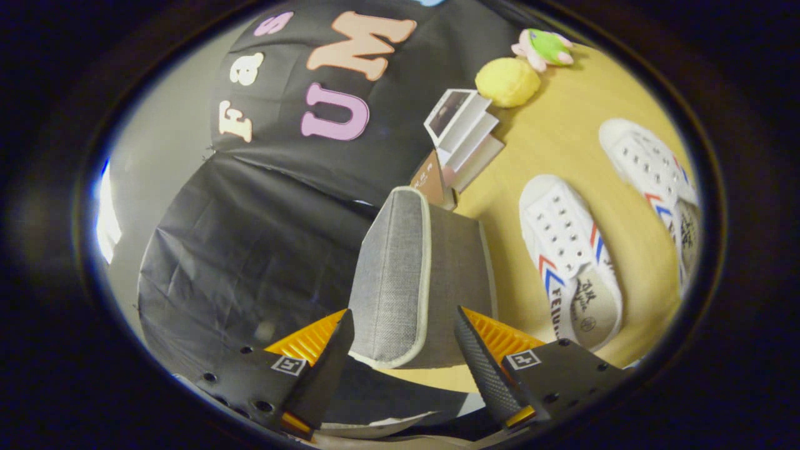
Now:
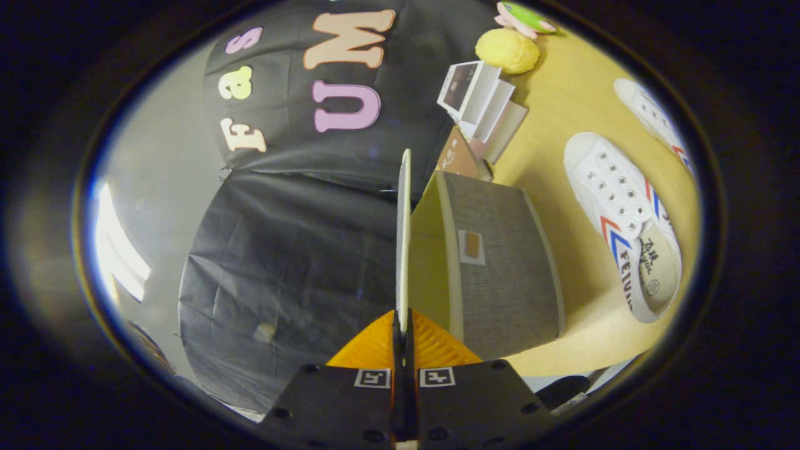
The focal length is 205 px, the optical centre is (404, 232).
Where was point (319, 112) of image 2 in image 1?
[307, 115]
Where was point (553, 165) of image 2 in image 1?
[510, 202]
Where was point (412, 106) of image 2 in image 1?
[398, 125]
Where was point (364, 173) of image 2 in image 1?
[339, 180]
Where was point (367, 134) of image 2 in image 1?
[348, 146]
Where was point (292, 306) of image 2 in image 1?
[246, 298]
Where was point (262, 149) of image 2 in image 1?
[248, 139]
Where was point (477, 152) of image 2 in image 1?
[447, 180]
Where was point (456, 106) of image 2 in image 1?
[438, 132]
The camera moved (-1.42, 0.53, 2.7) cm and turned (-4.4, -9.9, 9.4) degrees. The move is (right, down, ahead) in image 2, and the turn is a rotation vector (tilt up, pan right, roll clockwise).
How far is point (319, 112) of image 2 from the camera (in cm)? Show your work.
Match in image 1: (307, 115)
Lens distortion: too large to triangulate
Depth: about 71.1 cm
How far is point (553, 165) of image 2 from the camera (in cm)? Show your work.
Match in image 1: (510, 202)
Lens distortion: too large to triangulate
Depth: about 24.1 cm
